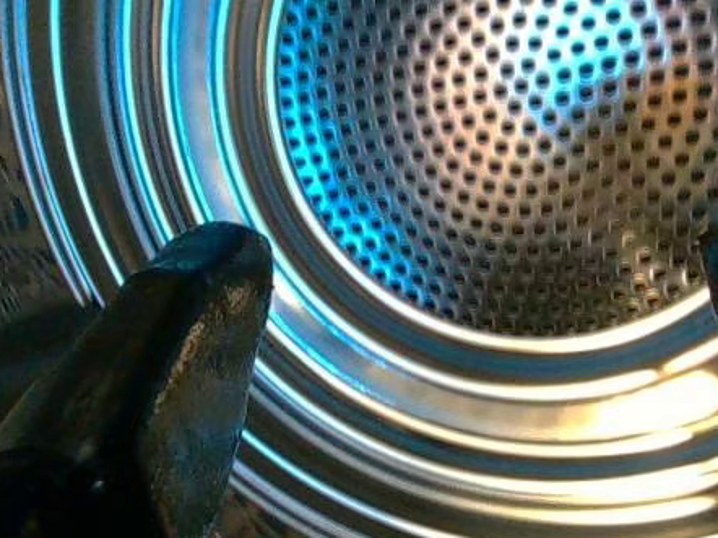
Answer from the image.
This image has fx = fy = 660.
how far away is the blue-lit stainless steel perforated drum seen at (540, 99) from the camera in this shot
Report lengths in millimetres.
392
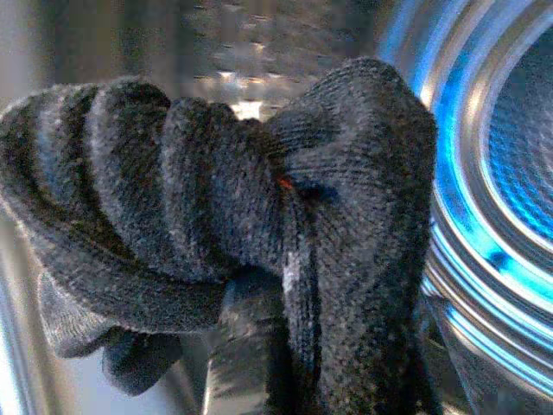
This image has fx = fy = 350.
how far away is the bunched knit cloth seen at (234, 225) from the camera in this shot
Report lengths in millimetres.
62
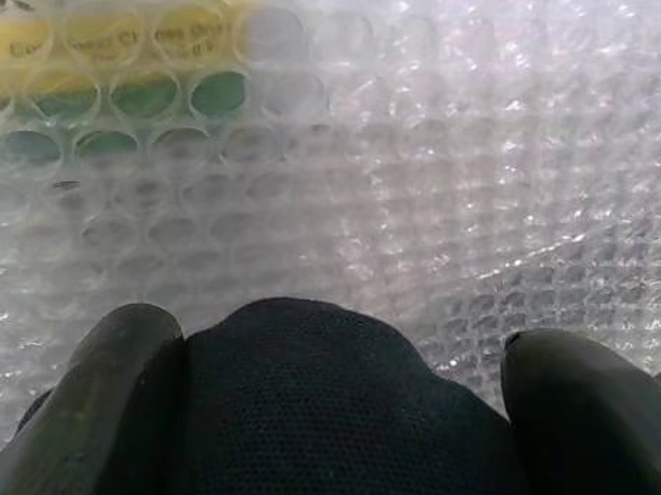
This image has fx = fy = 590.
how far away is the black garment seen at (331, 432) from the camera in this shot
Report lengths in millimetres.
73
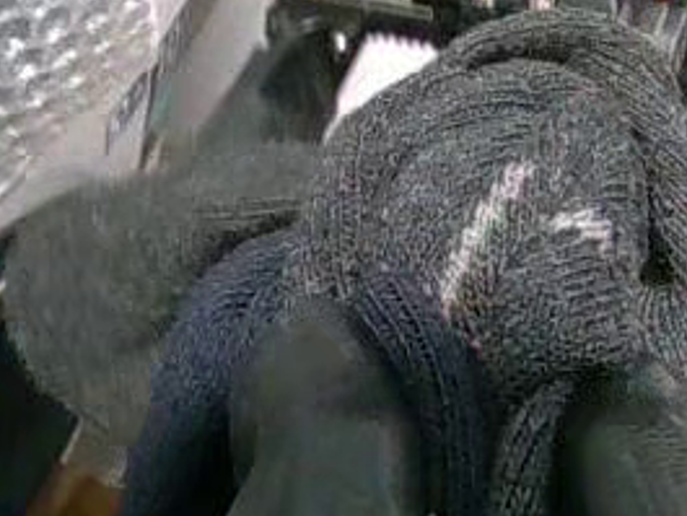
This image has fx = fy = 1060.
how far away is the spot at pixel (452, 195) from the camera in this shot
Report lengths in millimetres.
84
